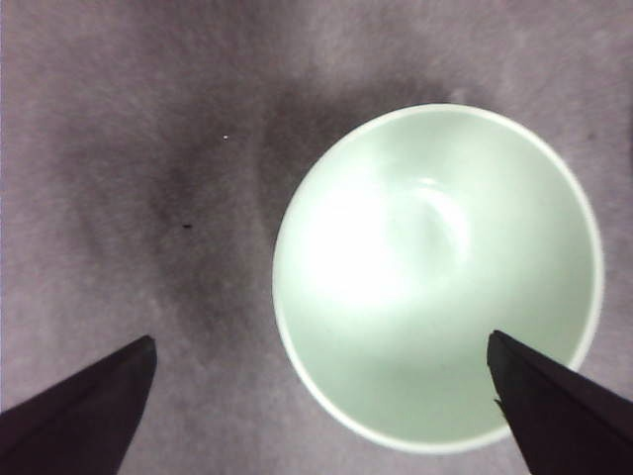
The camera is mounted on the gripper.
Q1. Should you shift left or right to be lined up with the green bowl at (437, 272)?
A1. right

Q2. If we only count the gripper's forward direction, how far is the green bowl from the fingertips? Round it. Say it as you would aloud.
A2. eleven centimetres

